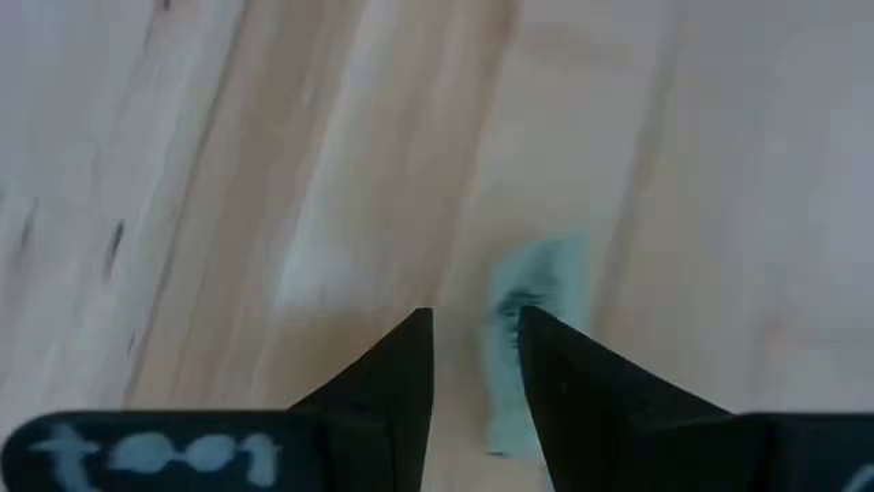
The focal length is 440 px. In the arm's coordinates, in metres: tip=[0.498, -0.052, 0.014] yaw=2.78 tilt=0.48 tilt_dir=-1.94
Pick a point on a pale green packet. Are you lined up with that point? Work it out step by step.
Pale green packet: at (538, 278)
Going straight down, the gripper lands at: (476, 325)
Gap right in the picture: about 0.018 m
Gap up in the picture: about 0.013 m
Picture right, in the arm's axes = (cos(yaw), sin(yaw)) = (cos(2.78), sin(2.78)) = (-0.935, 0.354)
Picture up, in the arm's axes = (-sin(yaw), cos(yaw)) = (-0.354, -0.935)
Move = gap right * picture right + gap up * picture up = 0.018 * (-0.935, 0.354) + 0.013 * (-0.354, -0.935) = (-0.021, -0.006) m
New position = tip + move = (0.498, -0.052) + (-0.021, -0.006) = (0.477, -0.058) m
Distance to move = sqrt((-0.021)^2 + (-0.006)^2) = 0.022 m
Lined up (within 0.02 m)? 0.022 >= 0.02, so no
